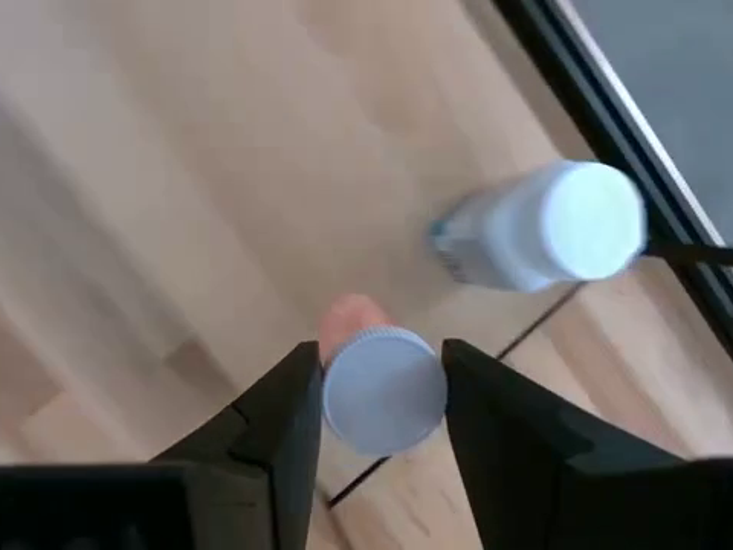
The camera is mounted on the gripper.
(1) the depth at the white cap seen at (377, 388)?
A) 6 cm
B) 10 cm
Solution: B) 10 cm
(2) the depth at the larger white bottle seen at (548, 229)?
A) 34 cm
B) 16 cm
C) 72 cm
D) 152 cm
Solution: B) 16 cm
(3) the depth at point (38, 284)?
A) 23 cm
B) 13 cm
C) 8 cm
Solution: A) 23 cm
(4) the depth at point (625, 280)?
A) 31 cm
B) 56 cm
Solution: A) 31 cm
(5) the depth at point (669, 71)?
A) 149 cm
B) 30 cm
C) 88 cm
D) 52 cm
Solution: B) 30 cm
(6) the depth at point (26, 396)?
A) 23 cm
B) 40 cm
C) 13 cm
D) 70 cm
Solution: A) 23 cm
